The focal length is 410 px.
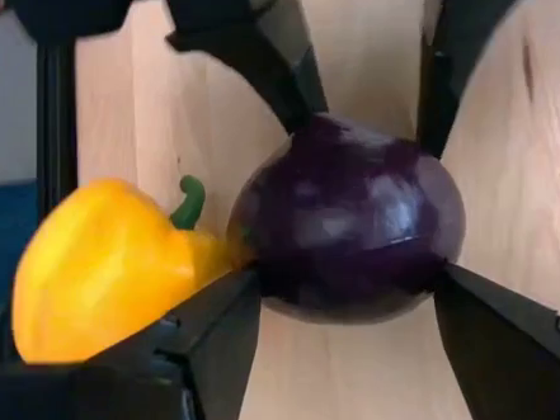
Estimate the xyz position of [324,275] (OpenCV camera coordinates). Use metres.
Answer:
(0.009, 0.013, 0.082)

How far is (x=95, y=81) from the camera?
0.23 meters

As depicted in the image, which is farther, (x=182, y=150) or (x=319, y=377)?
(x=182, y=150)

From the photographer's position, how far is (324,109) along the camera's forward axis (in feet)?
0.45

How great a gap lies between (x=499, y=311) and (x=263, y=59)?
0.263ft

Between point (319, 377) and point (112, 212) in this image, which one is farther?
point (319, 377)

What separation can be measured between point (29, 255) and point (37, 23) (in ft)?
0.21

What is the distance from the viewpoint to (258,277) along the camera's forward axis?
0.09 meters

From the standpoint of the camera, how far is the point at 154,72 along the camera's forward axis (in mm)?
211

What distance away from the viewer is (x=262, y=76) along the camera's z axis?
0.369ft

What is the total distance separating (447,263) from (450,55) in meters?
0.05

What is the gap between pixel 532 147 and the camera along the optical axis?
0.13 metres

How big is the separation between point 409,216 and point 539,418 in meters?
0.04

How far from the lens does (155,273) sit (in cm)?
12.8

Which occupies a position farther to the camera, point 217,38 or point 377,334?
point 377,334

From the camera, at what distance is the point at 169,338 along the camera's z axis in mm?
65

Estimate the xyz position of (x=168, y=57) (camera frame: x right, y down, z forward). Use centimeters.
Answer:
(-5.5, -7.5, 20.9)
